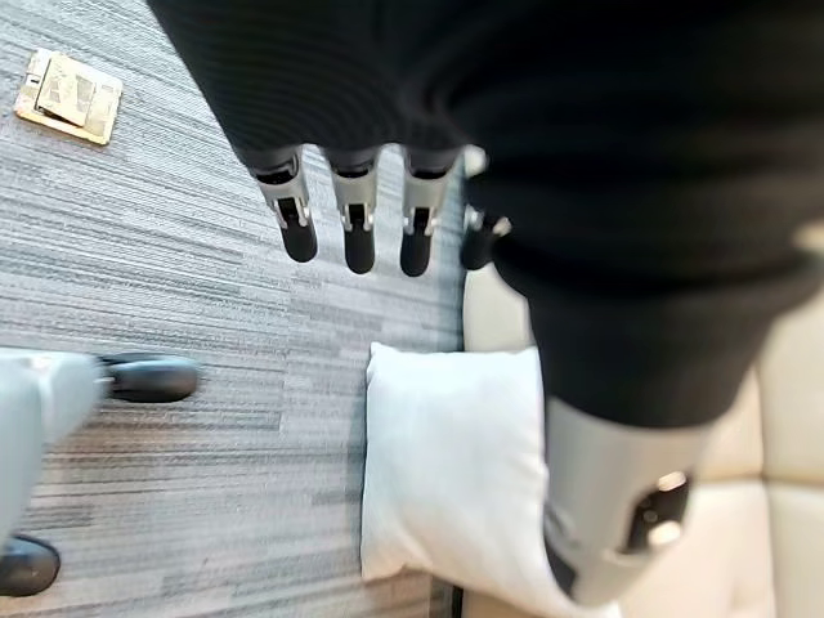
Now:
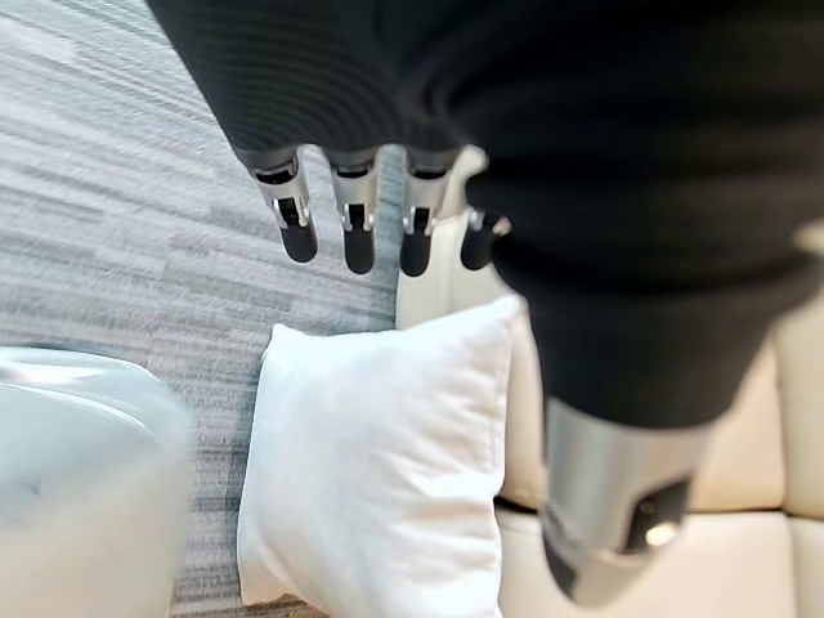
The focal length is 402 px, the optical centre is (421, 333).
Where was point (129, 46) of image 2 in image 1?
hidden
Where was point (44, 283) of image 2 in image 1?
[205, 319]
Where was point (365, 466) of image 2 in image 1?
[491, 459]
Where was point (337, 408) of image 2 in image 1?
[458, 415]
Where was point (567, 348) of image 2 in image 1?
on the gripper
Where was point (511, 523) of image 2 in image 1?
hidden
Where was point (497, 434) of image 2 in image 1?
hidden
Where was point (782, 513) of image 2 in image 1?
[760, 478]
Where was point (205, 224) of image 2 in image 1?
[317, 261]
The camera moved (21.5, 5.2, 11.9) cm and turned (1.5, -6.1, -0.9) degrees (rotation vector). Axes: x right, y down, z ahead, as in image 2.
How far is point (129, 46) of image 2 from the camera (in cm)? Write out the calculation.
Same point in image 1: hidden, so can't triangulate
Estimated depth ≈ 56.9 cm
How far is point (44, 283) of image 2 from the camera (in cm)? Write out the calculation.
Same point in image 1: (205, 319)
Lens distortion: small
With the camera's turn undone = (205, 319) rotated by (-1.5, 6.1, 0.9) degrees = (258, 327)
Parallax in x = 258 - 44 = 214 px
Pixels from centre = 258 - 421 = -163 px
Depth = (focal length × move right - pixels from centre × move ahead) / parallax = (402 × 21.5 - (-163) × 11.9) / 214 = (8643 - (-1939.7)) / 214 = 10582.7 / 214 = 49.5 cm
